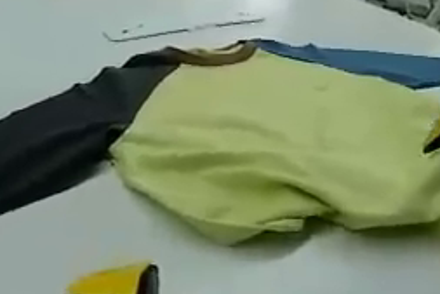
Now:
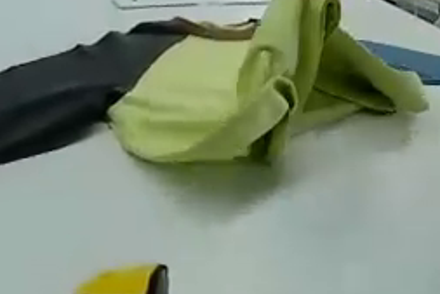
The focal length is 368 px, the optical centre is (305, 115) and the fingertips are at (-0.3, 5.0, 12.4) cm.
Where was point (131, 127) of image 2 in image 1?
[132, 164]
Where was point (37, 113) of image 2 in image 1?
[41, 157]
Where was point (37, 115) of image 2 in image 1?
[42, 159]
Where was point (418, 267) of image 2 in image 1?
[421, 273]
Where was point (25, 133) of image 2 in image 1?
[31, 177]
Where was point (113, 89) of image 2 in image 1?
[113, 126]
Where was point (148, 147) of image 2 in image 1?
[150, 182]
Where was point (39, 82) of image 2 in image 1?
[41, 125]
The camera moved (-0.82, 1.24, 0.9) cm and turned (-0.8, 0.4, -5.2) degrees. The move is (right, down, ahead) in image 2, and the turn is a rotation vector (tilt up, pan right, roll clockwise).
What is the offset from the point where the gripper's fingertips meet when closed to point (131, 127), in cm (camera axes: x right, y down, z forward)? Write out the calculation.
Match in image 1: (132, 164)
Lens distortion: too large to triangulate
Depth by eye ≈ 23.9 cm
Right of the camera ≈ -12.3 cm
Down from the camera ≈ 0.9 cm
From the fingertips = (right, down, depth) − fingertips = (-12.3, 0.9, 23.9) − (-0.3, 5.0, 12.4) = (-12.0, -4.1, 11.5) cm
If I closed now, would that point be between the fingertips? no
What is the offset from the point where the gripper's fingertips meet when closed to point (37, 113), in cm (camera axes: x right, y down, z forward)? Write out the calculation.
Match in image 1: (41, 157)
Lens distortion: too large to triangulate
Depth by eye ≈ 21.8 cm
Right of the camera ≈ -19.7 cm
Down from the camera ≈ -0.1 cm
From the fingertips = (right, down, depth) − fingertips = (-19.7, -0.1, 21.8) − (-0.3, 5.0, 12.4) = (-19.4, -5.1, 9.4) cm
If I closed now, would that point be between the fingertips? no
